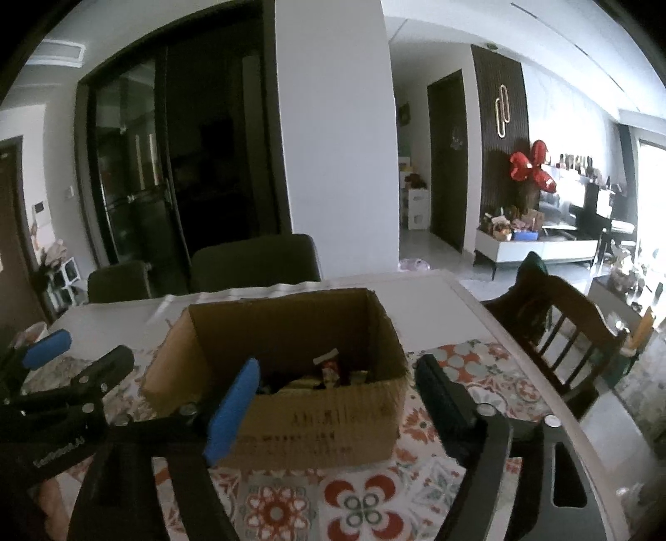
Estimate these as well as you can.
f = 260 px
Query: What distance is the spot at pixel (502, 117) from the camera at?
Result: Its depth is about 63.3 in.
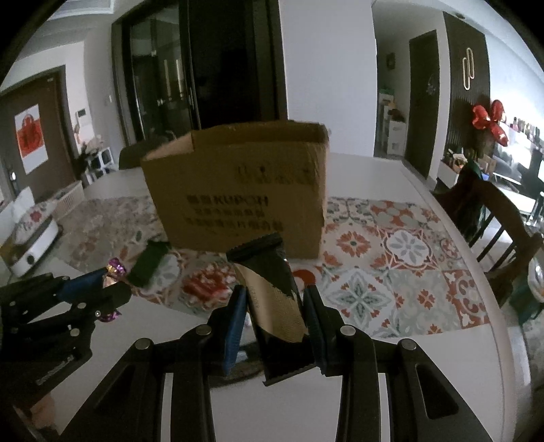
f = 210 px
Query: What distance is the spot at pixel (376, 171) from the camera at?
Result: Its depth is about 19.5 in.
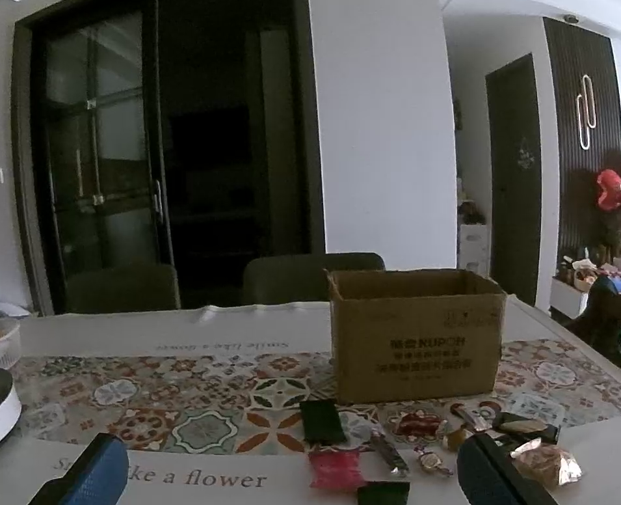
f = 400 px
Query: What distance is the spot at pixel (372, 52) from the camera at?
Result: Its depth is about 61.9 in.
